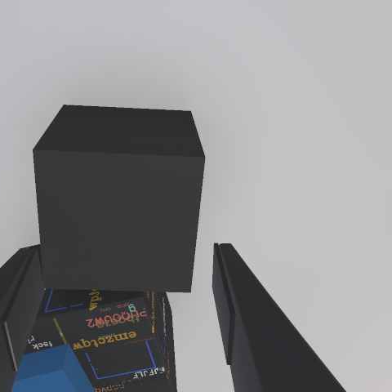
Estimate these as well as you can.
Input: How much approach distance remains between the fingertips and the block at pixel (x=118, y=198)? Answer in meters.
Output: About 0.031 meters along the axis.
